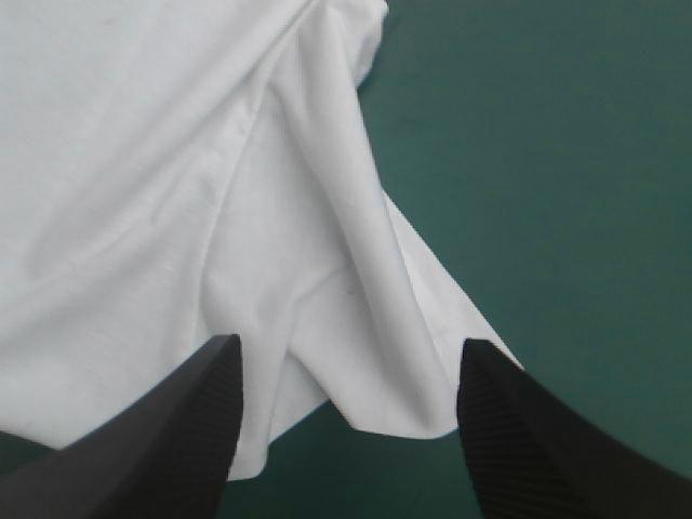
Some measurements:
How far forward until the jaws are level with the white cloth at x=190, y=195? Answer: about 0.128 m
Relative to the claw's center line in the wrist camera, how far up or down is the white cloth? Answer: up: 0.005 m
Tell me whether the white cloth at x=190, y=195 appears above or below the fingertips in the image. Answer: above
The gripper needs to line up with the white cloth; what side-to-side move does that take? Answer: left: 0.071 m
